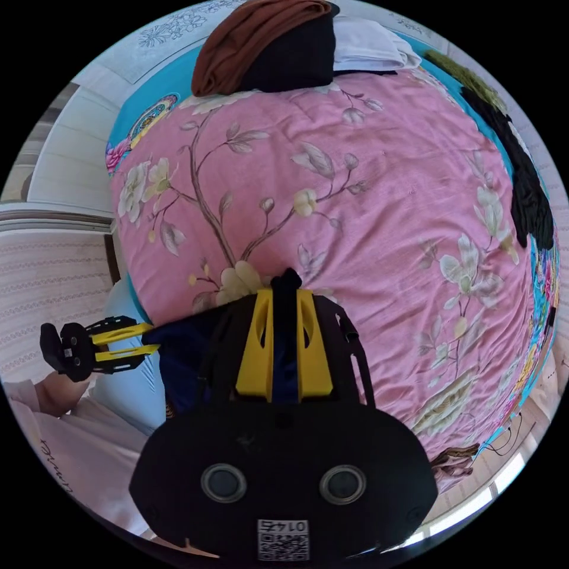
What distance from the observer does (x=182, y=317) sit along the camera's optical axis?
7.66 inches

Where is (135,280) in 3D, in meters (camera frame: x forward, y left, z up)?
(0.212, 0.250, 0.018)

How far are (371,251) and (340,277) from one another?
0.136 ft

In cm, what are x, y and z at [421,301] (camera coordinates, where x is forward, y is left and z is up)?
(15.1, -15.8, -1.3)

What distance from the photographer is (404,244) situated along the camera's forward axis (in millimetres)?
143

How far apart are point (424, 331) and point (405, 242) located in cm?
11.2

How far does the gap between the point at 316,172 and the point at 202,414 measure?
7.84 inches

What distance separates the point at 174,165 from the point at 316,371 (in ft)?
0.90

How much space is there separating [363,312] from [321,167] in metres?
0.16

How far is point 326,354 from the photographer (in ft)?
0.24

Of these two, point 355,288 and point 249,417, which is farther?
point 355,288

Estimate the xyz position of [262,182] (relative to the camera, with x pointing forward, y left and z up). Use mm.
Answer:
(148, 22, 110)

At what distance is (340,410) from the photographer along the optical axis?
0.151ft

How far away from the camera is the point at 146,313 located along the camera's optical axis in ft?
0.73

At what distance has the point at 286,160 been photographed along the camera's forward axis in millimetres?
143

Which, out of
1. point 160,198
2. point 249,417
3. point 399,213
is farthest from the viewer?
point 160,198

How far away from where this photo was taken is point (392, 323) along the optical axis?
6.31 inches

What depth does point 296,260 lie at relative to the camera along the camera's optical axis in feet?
0.52

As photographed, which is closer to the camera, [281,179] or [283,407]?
[283,407]

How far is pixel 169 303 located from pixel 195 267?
72mm

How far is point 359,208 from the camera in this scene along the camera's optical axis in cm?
14.3

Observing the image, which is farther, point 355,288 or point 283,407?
point 355,288

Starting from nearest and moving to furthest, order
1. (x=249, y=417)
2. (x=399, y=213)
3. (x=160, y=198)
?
1. (x=249, y=417)
2. (x=399, y=213)
3. (x=160, y=198)
